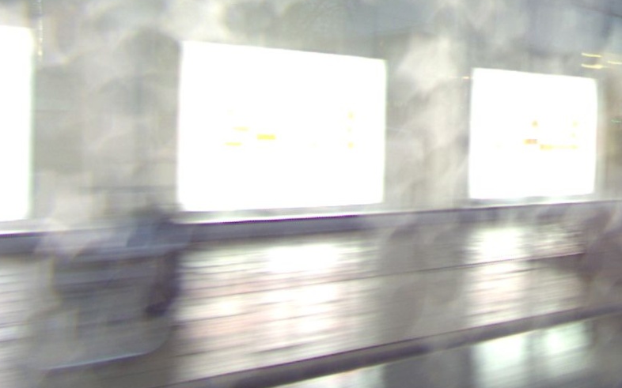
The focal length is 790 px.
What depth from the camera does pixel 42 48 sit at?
8970mm

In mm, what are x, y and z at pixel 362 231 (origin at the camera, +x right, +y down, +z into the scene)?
(726, 485, 10708)

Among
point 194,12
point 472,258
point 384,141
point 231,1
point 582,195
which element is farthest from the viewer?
point 384,141

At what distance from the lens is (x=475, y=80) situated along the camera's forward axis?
11736 millimetres

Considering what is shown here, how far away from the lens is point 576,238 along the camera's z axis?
8001mm

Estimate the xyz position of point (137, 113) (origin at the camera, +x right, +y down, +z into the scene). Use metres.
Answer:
(-1.93, -0.90, 9.48)

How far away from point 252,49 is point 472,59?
3489mm

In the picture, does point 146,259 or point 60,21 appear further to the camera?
point 60,21

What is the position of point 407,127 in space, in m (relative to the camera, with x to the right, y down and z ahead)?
(2.99, -1.95, 24.09)

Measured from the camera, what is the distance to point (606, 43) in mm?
13072

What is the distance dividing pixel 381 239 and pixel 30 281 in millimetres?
4041

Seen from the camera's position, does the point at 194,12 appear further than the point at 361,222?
No

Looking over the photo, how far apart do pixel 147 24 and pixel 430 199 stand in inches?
181

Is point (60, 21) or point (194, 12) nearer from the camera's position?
point (60, 21)

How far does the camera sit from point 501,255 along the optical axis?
9098 millimetres

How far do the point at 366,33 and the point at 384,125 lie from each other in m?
13.0

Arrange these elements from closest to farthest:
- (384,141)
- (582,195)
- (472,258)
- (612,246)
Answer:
(612,246), (472,258), (582,195), (384,141)

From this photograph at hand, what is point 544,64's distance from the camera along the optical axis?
12.4 metres

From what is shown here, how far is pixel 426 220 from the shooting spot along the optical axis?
1145 centimetres

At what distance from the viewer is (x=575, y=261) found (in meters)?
8.55

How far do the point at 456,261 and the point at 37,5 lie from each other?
5.19 m

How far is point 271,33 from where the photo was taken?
10.4 meters

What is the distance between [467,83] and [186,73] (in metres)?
4.10
